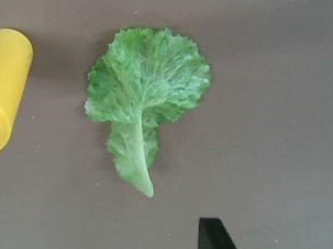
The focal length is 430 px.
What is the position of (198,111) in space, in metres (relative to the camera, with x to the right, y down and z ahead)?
(0.032, -0.014, 0.453)

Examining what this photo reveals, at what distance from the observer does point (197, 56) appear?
41.4cm

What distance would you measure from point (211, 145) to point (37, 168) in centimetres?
19.1

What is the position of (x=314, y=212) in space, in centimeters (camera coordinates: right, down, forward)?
(17.6, 10.4, 55.5)

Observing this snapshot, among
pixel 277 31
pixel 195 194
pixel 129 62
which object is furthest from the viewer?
pixel 195 194

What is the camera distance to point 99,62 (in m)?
0.403

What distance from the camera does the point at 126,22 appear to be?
38.8 cm

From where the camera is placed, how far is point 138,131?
422 mm

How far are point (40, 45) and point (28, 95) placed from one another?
0.056 metres

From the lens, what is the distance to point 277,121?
18.68 inches

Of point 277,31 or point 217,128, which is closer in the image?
point 277,31

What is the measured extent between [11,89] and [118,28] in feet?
0.428

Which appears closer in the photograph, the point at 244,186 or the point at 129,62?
the point at 129,62

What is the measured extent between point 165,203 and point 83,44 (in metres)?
0.220

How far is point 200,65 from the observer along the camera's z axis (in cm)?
41.9

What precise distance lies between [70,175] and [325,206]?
30.8 centimetres

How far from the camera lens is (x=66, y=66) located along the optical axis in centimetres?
40.1

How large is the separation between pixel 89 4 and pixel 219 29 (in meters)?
0.125

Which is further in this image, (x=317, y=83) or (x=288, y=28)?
(x=317, y=83)

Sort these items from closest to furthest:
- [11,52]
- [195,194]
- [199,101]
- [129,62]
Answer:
[11,52] → [129,62] → [199,101] → [195,194]

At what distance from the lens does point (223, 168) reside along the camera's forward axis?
49.8 centimetres

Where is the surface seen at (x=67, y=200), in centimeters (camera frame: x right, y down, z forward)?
(-11.3, 8.7, 48.9)

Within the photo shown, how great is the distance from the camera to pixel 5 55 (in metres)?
0.324
